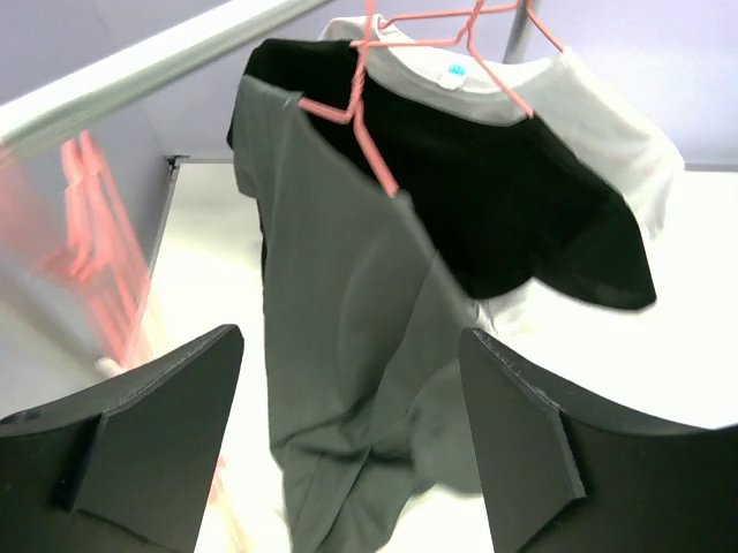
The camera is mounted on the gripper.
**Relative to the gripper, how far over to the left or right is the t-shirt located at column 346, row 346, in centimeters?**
left: 1.3

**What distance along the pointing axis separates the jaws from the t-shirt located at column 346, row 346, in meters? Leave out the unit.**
0.154

